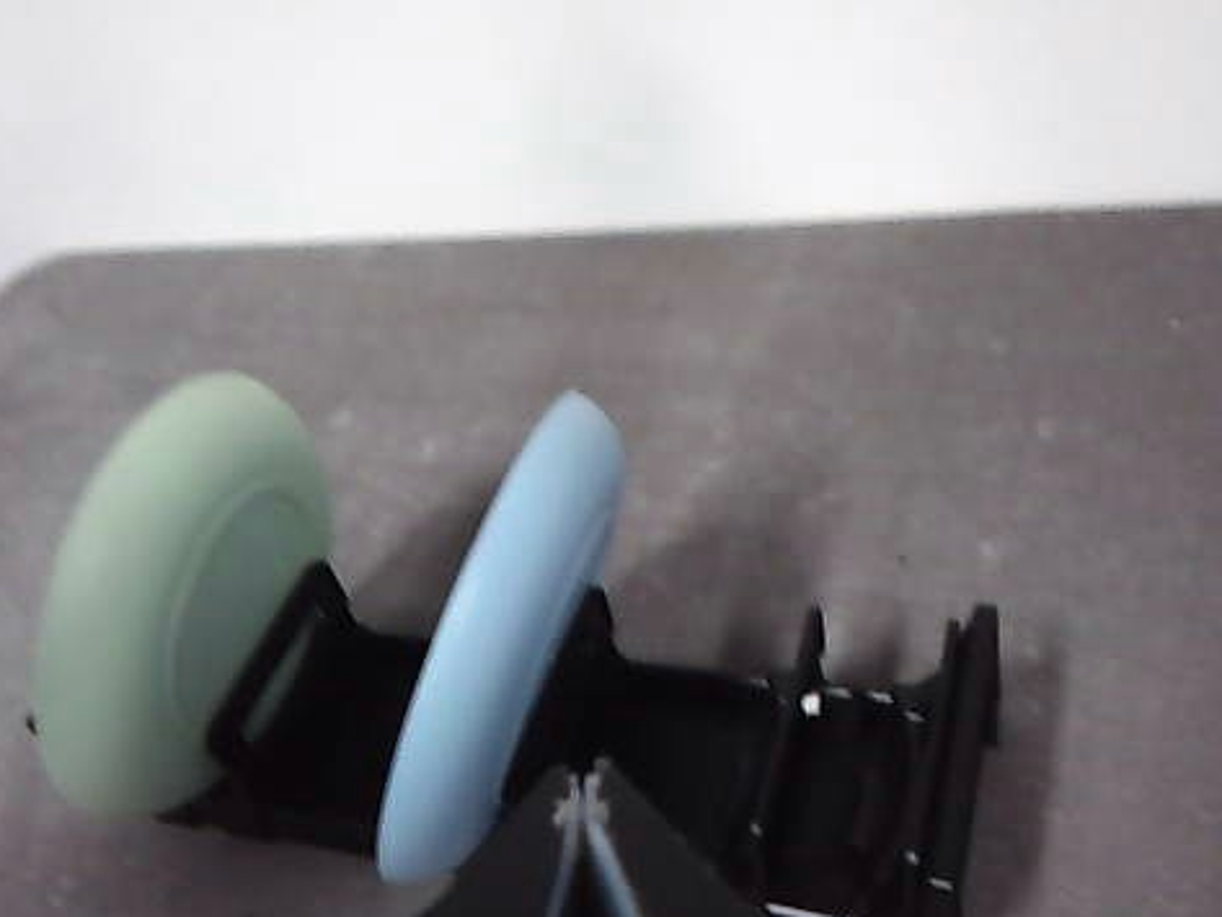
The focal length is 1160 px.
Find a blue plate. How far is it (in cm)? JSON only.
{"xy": [543, 538], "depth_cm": 37.4}
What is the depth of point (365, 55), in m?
0.80
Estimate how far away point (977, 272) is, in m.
0.70
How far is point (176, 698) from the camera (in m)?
0.47
